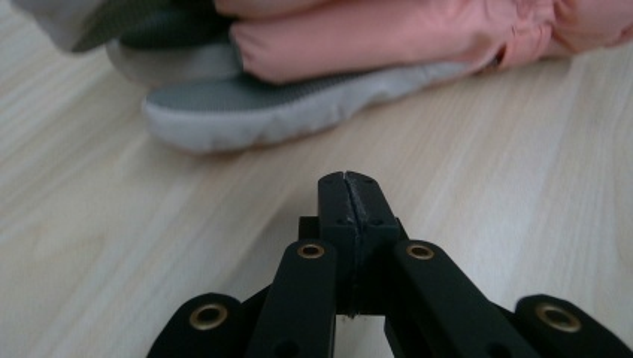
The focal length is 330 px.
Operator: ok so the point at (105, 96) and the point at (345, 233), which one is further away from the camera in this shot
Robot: the point at (105, 96)
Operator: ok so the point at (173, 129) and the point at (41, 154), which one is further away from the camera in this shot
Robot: the point at (41, 154)
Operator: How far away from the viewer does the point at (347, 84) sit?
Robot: 4.8 inches
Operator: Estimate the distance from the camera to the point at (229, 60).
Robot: 4.7 inches
